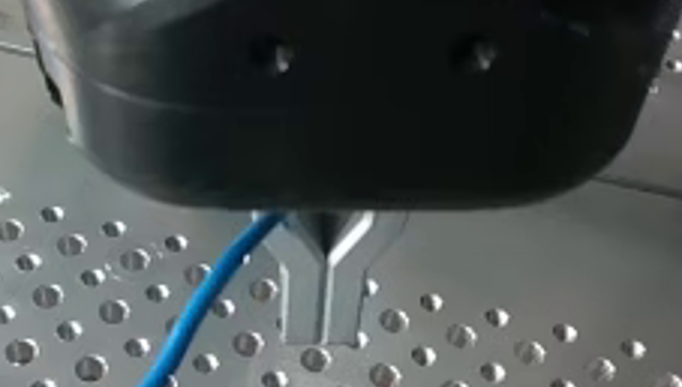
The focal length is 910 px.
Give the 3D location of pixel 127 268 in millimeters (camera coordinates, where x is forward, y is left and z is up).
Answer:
(271, 64, -23)

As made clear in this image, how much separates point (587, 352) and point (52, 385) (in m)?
0.154

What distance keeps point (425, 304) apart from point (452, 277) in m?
0.012

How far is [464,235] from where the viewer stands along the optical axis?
0.978 feet

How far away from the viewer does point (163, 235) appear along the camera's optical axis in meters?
0.279

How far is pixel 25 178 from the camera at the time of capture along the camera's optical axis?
0.286m

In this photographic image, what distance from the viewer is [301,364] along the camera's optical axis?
0.840 ft

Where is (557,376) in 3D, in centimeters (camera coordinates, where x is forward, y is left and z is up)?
(26.7, -6.2, -5.3)

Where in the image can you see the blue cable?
(184, 343)

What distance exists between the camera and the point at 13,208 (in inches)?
10.90

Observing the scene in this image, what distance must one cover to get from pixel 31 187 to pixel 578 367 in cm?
17.5

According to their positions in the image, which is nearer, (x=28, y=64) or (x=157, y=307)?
(x=157, y=307)

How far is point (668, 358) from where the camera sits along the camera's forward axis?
27.8 cm

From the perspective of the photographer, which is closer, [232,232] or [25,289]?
[25,289]

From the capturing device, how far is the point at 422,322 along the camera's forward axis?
0.272 metres

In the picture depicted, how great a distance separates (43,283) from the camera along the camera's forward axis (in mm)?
260

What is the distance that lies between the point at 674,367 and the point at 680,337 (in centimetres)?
1.2
